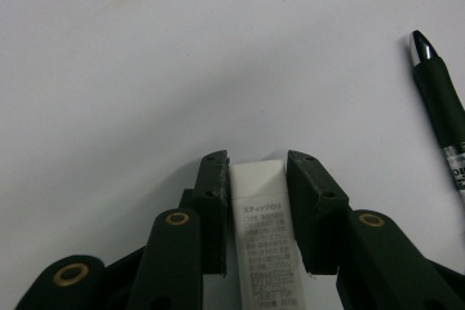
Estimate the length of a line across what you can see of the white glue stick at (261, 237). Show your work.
Physical span ≈ 1.8 cm
Edge pixels: (236, 240), (292, 234)
Span in the image = √((292 − 236)² + (240 − 234)²) = 56 px
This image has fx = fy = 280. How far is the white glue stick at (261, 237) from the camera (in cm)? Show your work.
Depth = focal length × physical span / span in the image = 280 × 1.8 / 56 = 9.0 cm
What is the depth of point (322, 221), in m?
0.073
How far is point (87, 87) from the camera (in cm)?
12.3
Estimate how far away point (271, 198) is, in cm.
9.0
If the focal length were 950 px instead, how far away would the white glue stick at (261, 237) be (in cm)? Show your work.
Depth = focal length × physical span / span in the image = 950 × 1.8 / 56 = 30.5 cm
